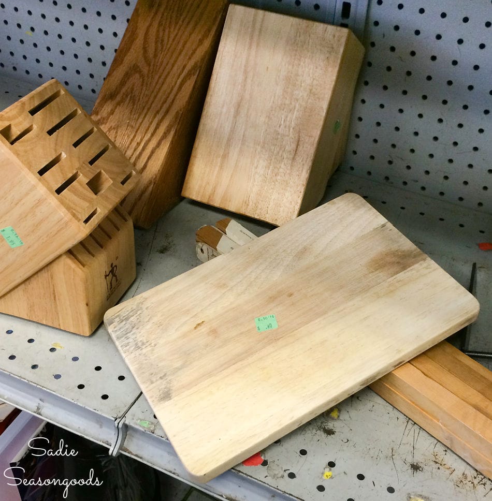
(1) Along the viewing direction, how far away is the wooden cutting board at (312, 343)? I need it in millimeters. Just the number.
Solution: 799
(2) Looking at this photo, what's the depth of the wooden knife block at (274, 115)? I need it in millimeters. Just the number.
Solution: 950
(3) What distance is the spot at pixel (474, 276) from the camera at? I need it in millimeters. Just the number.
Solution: 919
